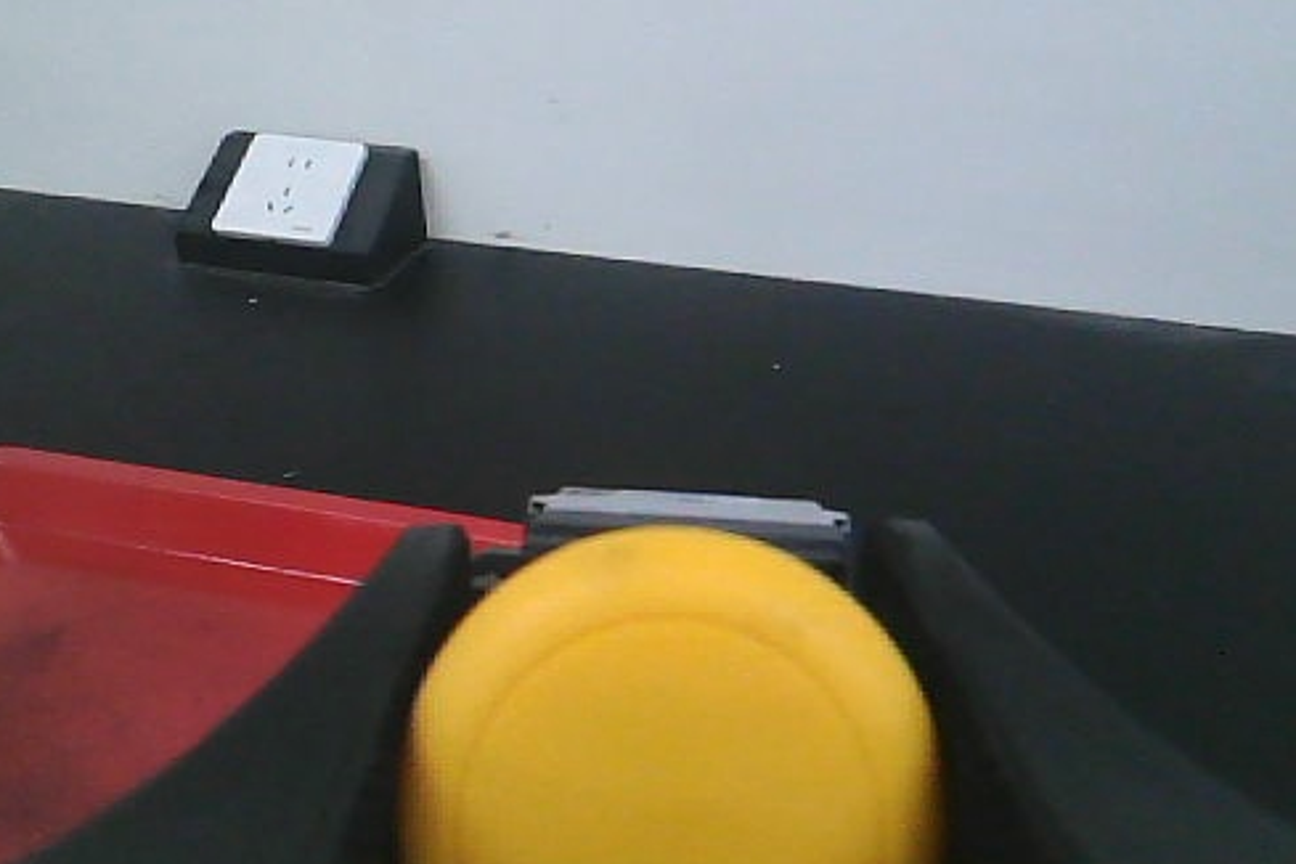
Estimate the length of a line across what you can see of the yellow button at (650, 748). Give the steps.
Physical span: about 3.7 cm
Opposite edges: (409, 748), (936, 748)
Span in pixels = 936 - 409 = 527 px
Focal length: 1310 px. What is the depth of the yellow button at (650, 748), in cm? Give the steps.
Distance from the camera = focal length * physical span / span in pixels = 1310 * 3.7 / 527 = 9.2 cm
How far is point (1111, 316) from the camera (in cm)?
84.9
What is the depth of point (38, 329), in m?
0.824
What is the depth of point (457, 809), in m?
0.089
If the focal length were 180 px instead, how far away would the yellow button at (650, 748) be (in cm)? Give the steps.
Distance from the camera = focal length * physical span / span in pixels = 180 * 3.7 / 527 = 1.3 cm
